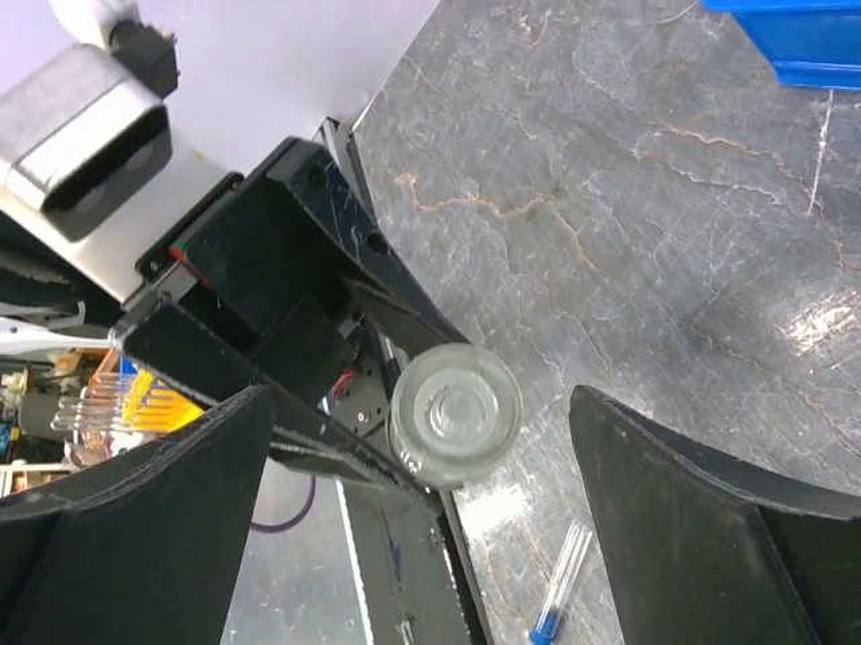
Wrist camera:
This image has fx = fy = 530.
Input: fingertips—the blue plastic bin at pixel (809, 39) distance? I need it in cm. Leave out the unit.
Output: 23.1
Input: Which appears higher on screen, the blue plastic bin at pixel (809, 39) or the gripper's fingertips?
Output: the blue plastic bin at pixel (809, 39)
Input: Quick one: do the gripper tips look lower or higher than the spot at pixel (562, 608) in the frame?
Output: higher
